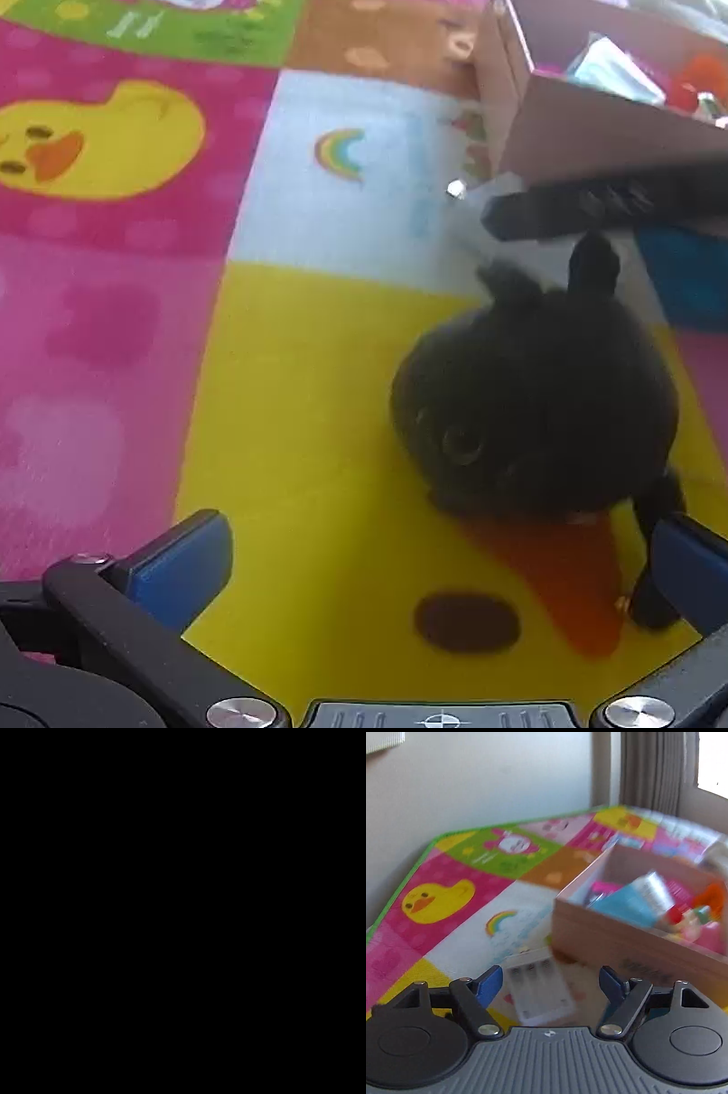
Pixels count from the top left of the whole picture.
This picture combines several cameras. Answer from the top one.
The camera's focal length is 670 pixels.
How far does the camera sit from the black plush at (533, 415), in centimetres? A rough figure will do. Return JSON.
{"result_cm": 17}
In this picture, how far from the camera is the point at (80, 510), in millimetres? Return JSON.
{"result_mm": 178}
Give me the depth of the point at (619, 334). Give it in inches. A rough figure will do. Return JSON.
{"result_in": 7}
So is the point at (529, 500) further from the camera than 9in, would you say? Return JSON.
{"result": false}
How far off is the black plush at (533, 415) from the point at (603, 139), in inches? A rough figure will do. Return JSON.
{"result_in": 8}
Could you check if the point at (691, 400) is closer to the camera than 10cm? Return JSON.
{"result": false}
